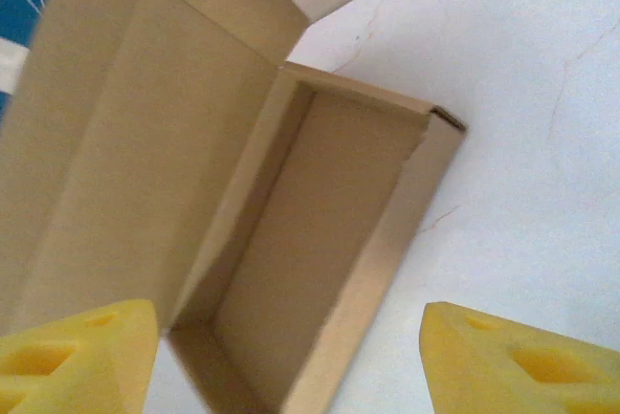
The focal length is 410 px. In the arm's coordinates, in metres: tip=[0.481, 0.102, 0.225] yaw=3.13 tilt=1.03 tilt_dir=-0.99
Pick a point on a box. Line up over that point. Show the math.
Box: at (191, 172)
Going straight down, the gripper lands at: (532, 316)
Offset right in the picture ≈ -0.187 m
Offset up in the picture ≈ 0.102 m
Picture right, in the arm's axes = (cos(yaw), sin(yaw)) = (cos(3.13), sin(3.13)) = (-1.000, 0.012)
Picture up, in the arm's axes = (-sin(yaw), cos(yaw)) = (-0.012, -1.000)
Move = offset right × picture right + offset up × picture up = -0.187 × (-1.000, 0.012) + 0.102 × (-0.012, -1.000) = (0.186, -0.104) m
Goal = tip + move = (0.481, 0.102) + (0.186, -0.104) = (0.667, -0.002) m
Distance to move = √(0.186² + (-0.104)²) = 0.213 m
Lined up before moving (within 0.02 m)? 0.213 ≥ 0.02, so no
